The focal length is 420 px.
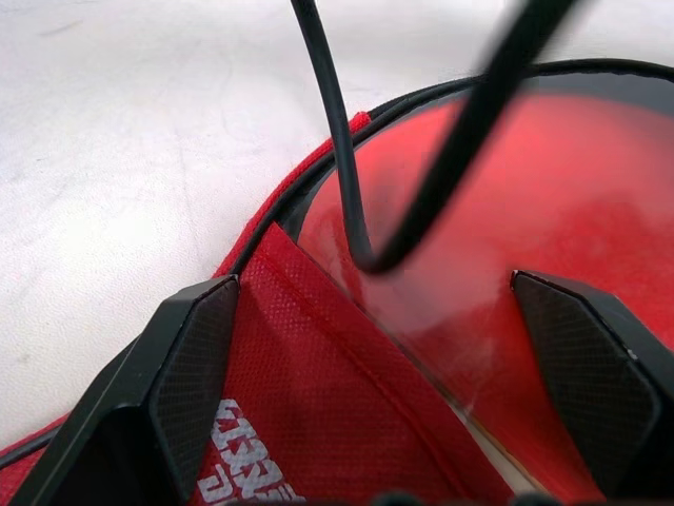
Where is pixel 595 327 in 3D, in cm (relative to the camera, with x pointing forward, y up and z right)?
(7.0, -1.3, 4.5)

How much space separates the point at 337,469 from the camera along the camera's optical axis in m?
0.081

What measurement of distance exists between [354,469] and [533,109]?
112 millimetres

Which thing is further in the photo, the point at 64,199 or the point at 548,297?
the point at 64,199

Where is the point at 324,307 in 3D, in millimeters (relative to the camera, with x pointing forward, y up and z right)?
(98, -13, -2)

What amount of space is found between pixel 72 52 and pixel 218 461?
7.24 inches

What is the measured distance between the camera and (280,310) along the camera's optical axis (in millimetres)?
101

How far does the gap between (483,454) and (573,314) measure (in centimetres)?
3.2

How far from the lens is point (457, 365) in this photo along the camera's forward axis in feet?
0.310

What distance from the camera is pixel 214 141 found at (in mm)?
149

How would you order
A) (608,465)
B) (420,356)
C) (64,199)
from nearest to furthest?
(608,465), (420,356), (64,199)

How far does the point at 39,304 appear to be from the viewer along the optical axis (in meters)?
0.111

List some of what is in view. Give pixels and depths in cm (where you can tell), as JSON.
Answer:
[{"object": "black cable", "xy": [343, 157]}, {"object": "red panel", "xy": [315, 410], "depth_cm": 8.8}]

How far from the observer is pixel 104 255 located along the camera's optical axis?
0.396 feet

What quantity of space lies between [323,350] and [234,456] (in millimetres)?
28

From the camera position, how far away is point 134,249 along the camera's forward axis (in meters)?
0.123

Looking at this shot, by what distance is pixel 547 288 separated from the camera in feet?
0.280

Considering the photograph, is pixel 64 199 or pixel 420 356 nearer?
pixel 420 356
